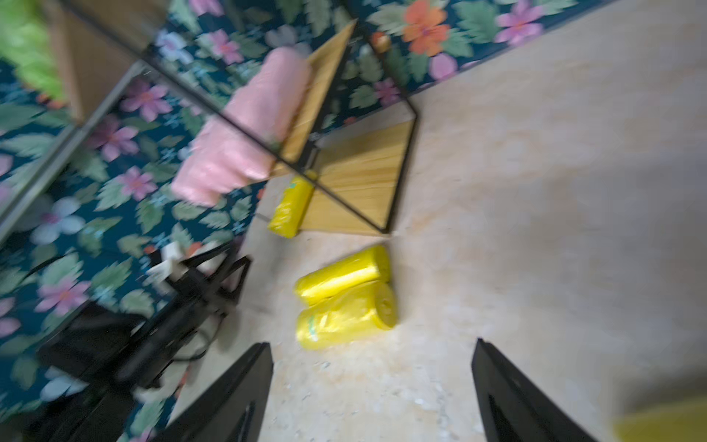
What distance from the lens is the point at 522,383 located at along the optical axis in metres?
0.071

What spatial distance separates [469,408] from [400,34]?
1.633ft

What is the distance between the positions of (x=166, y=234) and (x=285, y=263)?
361 mm

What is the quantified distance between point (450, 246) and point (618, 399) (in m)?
0.166

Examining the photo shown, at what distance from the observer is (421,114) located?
1.415 ft

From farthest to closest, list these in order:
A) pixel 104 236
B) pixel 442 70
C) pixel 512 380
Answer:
pixel 104 236
pixel 442 70
pixel 512 380

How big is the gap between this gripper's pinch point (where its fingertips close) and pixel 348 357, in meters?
0.257

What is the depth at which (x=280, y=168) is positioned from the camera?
0.262m

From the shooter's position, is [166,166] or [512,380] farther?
[166,166]

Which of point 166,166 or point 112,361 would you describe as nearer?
point 112,361

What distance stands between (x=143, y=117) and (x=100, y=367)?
547 millimetres

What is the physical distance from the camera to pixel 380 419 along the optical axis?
10.37 inches

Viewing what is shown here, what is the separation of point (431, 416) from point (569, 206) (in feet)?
0.746

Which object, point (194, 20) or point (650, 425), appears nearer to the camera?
point (650, 425)

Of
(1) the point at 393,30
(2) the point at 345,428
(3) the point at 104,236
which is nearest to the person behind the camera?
(2) the point at 345,428

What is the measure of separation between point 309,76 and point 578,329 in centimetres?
35.8

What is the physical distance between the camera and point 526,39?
35.5 cm

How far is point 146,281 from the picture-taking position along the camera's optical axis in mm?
591

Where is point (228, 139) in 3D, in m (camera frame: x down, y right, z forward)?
(-0.070, -0.137, 0.246)

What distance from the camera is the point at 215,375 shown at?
508mm

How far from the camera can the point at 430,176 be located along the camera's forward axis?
36.0 cm

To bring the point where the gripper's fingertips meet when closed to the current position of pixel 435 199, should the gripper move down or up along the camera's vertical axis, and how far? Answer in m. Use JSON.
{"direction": "up", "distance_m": 0.070}

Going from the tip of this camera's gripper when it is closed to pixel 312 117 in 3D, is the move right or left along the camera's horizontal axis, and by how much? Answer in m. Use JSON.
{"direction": "left", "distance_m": 0.057}

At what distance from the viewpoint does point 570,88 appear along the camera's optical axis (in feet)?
0.923

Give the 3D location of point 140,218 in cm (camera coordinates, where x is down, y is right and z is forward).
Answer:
(0.8, -53.8, 59.0)

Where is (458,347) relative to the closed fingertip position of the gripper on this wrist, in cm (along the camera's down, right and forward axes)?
(7.1, 9.2, 15.0)

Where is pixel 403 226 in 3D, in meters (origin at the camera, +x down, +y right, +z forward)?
(0.015, 0.055, 0.352)
